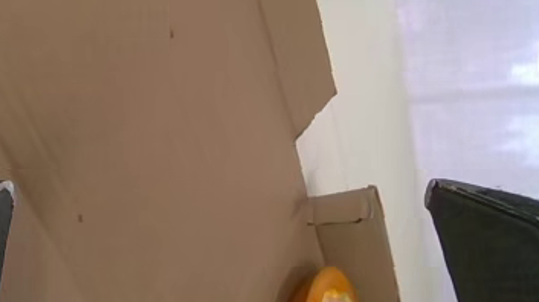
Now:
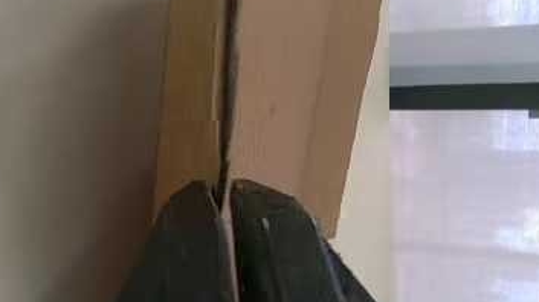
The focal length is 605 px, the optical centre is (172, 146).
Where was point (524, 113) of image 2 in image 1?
out of view
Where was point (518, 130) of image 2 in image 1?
out of view
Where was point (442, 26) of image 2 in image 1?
out of view
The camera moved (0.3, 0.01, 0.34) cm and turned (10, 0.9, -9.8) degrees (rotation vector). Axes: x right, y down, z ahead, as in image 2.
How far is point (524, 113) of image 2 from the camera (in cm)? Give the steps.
Match in image 1: out of view, so can't triangulate
Depth ≈ 85.0 cm
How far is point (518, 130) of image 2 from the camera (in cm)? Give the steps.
Match in image 1: out of view, so can't triangulate
Depth ≈ 86.2 cm
